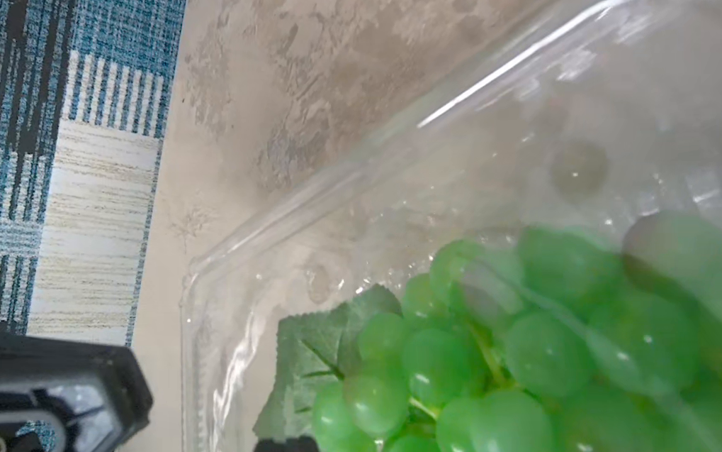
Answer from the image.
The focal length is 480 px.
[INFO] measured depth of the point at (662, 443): 11.1 centimeters
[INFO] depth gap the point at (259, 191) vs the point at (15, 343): 22.2 centimeters
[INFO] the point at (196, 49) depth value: 44.5 centimeters
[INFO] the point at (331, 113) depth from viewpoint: 27.3 centimeters
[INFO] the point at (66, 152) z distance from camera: 47.9 centimeters
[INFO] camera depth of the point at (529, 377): 12.2 centimeters
